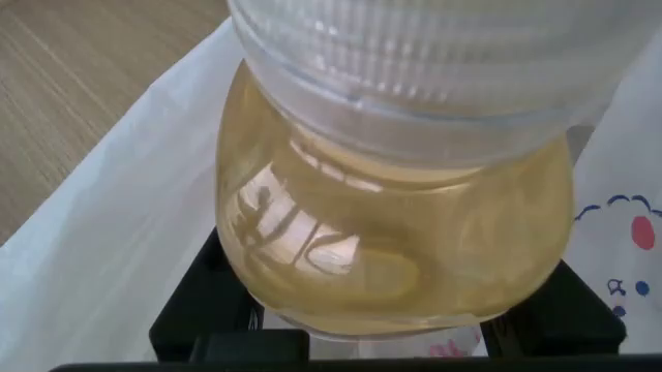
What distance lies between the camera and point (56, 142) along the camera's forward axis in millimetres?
244

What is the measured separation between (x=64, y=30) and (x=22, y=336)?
297 mm

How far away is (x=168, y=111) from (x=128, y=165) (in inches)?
0.99

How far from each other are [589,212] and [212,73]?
0.144 m

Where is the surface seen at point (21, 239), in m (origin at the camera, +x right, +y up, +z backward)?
(-0.099, -0.018, -0.107)

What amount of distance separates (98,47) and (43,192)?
141mm

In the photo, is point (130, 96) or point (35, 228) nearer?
point (35, 228)

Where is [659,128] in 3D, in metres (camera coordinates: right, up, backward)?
(0.089, 0.015, -0.091)

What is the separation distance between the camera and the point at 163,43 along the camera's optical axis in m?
0.287

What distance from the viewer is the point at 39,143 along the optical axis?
244 mm

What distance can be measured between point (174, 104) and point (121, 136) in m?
0.022

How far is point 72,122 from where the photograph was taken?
25.1cm

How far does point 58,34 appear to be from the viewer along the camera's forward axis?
0.988ft

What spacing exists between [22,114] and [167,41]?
4.83 inches

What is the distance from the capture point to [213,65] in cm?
13.7

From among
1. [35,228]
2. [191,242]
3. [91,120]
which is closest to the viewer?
[35,228]

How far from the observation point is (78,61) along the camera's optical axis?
0.928 feet

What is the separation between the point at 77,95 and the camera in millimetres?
265

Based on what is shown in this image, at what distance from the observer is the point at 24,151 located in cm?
24.1

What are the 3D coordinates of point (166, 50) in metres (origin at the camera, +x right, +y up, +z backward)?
(-0.138, 0.113, -0.283)

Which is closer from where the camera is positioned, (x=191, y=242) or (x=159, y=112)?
(x=159, y=112)

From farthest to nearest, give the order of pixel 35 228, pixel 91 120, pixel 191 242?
pixel 91 120, pixel 191 242, pixel 35 228
